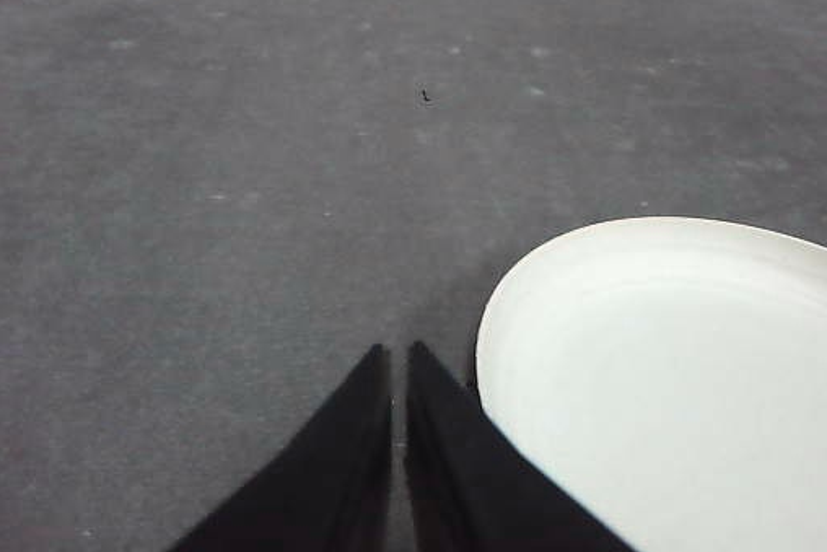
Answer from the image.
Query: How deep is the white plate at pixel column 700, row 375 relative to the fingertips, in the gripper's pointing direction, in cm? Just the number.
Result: 13.7
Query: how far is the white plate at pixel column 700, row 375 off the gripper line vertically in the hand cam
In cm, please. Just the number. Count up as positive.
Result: -9.7
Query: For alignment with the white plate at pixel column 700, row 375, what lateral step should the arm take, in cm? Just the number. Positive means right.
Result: 11.5
